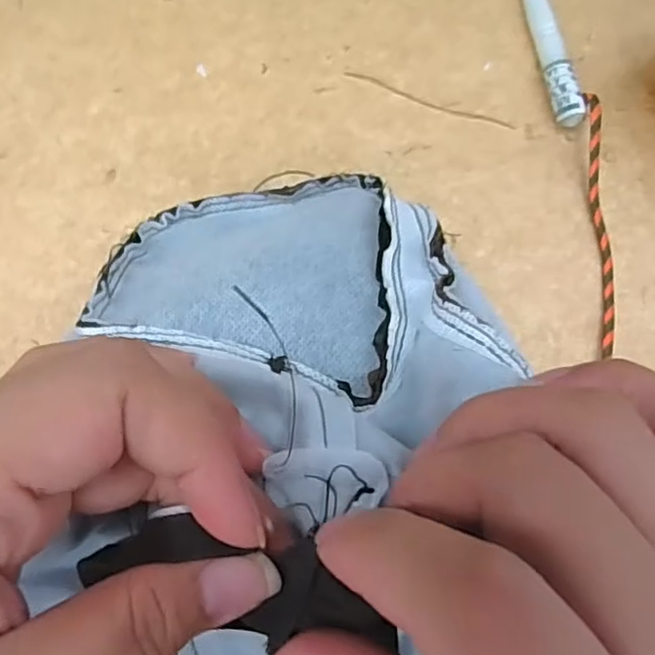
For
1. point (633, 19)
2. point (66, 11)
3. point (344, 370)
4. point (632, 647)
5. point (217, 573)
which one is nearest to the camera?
point (632, 647)

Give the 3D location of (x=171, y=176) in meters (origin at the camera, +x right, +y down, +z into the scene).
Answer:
(-0.067, -0.065, 0.270)

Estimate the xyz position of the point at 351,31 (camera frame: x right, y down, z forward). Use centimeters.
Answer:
(1.1, -13.6, 28.8)

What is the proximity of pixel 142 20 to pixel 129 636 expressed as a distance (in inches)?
10.13

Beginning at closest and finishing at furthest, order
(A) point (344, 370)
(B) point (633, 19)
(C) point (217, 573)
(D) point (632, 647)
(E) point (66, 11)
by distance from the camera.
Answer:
(D) point (632, 647) < (C) point (217, 573) < (A) point (344, 370) < (E) point (66, 11) < (B) point (633, 19)

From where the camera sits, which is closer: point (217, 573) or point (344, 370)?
point (217, 573)

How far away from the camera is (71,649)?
0.105 meters

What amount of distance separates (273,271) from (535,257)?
5.43 inches

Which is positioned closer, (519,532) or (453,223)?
(519,532)

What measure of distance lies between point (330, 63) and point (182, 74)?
0.067 meters

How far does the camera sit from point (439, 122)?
0.286m

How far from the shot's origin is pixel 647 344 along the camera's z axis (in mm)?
284

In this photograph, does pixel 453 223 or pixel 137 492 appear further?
pixel 453 223

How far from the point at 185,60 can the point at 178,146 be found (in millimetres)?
40

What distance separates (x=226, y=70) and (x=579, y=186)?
17.0 cm

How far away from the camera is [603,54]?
30.1 centimetres

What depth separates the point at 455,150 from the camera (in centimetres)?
28.5

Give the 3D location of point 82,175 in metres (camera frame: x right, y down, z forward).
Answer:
(-0.105, -0.065, 0.267)

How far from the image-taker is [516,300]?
0.280 meters

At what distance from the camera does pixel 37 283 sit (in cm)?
25.9

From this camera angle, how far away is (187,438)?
11.1 centimetres

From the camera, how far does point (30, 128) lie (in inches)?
10.43

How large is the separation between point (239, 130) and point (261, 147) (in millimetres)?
12
